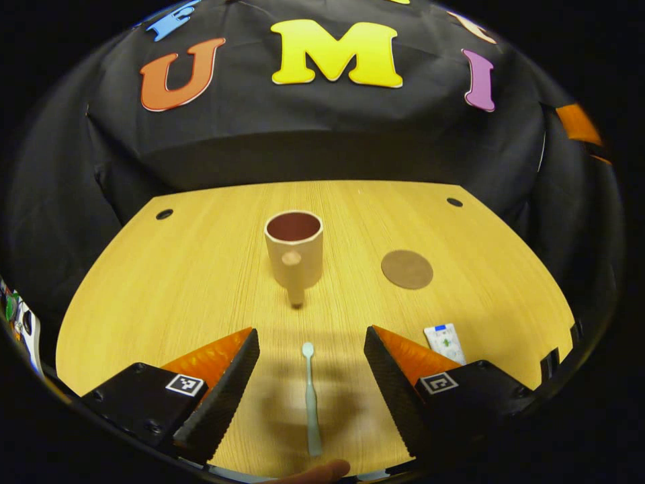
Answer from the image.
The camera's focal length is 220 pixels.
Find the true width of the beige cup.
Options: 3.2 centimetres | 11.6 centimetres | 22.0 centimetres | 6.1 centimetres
6.1 centimetres
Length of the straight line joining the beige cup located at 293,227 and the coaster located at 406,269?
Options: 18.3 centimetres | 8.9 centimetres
18.3 centimetres
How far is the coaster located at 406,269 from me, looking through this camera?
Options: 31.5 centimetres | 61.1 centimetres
31.5 centimetres
